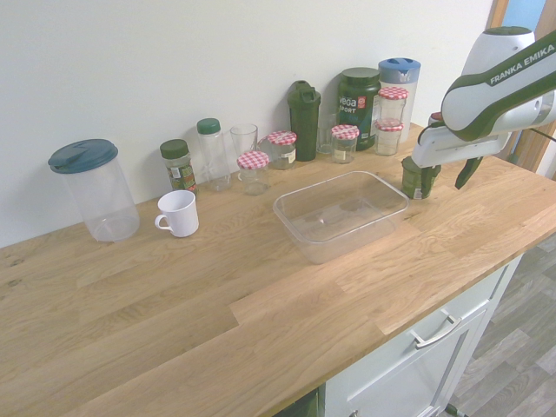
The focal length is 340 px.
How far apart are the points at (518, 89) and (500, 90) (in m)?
0.023
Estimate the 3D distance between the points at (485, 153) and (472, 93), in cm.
27.7
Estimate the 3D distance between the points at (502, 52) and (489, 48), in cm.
2.0
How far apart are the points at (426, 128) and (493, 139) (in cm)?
15.8
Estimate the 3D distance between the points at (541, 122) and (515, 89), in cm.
13.5
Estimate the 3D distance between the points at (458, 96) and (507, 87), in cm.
7.4
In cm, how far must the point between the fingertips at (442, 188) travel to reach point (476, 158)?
9.8
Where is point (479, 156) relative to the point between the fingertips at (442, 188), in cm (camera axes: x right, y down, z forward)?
4.8, -6.5, -6.5
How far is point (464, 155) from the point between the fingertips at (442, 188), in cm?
10.8
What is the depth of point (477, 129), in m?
0.496
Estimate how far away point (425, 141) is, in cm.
66.0
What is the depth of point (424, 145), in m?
0.662
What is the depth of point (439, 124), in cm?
64.6
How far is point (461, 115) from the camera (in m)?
0.503
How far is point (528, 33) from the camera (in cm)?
52.0
